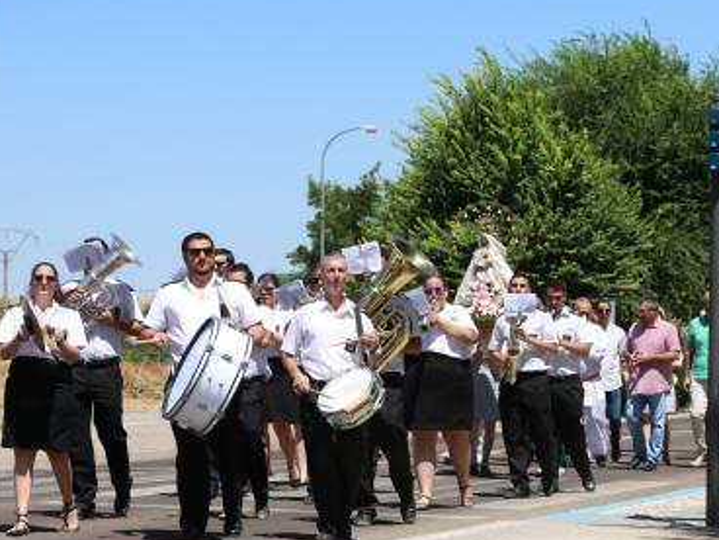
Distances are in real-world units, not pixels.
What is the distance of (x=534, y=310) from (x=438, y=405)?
7.78 ft

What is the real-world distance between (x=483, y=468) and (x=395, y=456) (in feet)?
21.5

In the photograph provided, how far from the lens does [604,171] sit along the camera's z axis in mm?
56209

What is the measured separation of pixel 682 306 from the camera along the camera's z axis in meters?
61.6

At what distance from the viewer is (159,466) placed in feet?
81.3

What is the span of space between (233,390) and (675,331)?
11.1 meters

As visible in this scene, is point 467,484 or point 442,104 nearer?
point 467,484

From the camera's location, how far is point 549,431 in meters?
18.0

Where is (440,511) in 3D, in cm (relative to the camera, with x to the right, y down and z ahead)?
(63, 186, 1639)

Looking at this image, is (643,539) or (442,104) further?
(442,104)

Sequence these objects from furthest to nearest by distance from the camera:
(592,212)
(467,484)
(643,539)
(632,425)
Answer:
(592,212) → (632,425) → (467,484) → (643,539)

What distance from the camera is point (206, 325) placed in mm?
13330

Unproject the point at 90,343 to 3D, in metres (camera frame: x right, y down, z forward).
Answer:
(-1.94, 0.53, 15.41)

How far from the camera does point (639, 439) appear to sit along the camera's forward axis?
2334 centimetres

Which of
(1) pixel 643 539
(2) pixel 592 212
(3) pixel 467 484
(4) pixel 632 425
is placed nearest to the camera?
(1) pixel 643 539

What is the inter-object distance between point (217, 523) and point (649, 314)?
9525 mm

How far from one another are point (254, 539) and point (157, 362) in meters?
54.4

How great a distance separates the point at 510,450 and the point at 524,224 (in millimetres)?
36872

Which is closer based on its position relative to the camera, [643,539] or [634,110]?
[643,539]

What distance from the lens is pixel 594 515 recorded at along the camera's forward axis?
51.9 ft

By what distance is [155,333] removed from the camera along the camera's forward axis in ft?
45.5

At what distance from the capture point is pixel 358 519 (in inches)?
597

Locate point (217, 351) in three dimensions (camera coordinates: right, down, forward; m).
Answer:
(-0.88, 0.50, 13.24)
